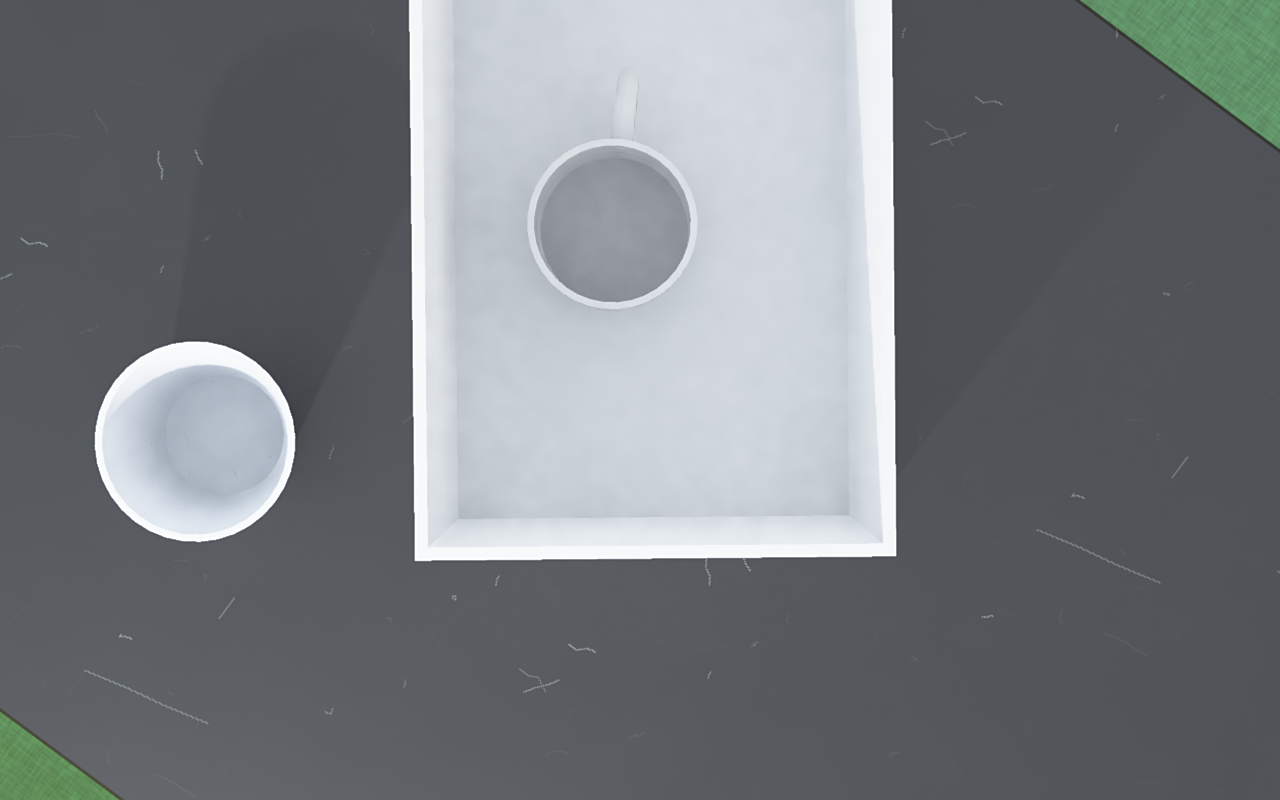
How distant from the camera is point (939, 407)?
1.521 meters

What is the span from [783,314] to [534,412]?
13.0 cm

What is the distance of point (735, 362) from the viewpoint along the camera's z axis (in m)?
1.518

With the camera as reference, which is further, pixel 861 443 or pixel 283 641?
pixel 283 641

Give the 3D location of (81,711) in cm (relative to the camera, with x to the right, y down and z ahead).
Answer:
(-27.2, 15.2, 152.4)

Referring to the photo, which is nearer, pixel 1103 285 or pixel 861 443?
pixel 861 443

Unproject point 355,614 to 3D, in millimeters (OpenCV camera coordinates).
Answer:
(-138, 104, 1523)

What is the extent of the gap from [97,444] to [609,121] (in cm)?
29.5

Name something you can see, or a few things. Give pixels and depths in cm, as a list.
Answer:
- cup (195, 441): 151.8 cm

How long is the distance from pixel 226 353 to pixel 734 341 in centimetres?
25.4

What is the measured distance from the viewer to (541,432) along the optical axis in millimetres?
1518

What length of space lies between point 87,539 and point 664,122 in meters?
0.346

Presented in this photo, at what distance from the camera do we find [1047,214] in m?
1.519

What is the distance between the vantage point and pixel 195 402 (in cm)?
151.7

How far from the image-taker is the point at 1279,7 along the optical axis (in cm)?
237.2

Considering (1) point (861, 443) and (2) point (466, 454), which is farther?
(2) point (466, 454)

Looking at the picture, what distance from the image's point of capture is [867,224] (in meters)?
1.376

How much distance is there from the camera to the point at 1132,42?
1518 mm
